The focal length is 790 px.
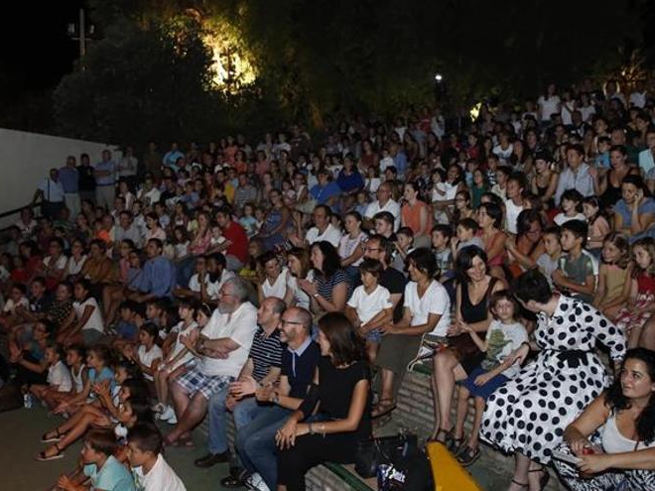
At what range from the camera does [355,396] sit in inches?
210

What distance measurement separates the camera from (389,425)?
6846 millimetres

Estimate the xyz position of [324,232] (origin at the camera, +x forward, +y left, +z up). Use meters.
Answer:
(10.17, 0.05, 0.17)

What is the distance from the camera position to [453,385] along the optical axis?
19.8 feet

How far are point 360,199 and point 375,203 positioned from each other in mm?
1277

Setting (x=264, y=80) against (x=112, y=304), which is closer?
(x=112, y=304)

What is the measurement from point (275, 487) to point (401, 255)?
11.8 feet

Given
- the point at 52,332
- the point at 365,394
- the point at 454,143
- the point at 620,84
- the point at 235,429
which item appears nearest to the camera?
the point at 365,394

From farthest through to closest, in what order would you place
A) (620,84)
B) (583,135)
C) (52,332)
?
(620,84)
(583,135)
(52,332)

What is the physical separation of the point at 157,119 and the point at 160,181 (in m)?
5.54

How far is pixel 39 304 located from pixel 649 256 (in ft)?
27.8

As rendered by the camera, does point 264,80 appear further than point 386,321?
Yes

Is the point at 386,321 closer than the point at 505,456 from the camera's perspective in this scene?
No

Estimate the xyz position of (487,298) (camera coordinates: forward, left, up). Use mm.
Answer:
(6578, -1328, -436)

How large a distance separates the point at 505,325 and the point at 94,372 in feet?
14.7

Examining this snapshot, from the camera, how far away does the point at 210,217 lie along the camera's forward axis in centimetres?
1175

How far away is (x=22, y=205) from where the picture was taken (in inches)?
693

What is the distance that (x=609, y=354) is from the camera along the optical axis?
5.49 m

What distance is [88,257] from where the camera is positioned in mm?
12400

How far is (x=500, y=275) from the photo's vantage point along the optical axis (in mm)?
7222

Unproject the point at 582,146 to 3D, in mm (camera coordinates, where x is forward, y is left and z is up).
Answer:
(9904, -3165, 1235)

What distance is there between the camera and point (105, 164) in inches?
688

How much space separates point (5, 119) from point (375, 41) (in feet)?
42.5
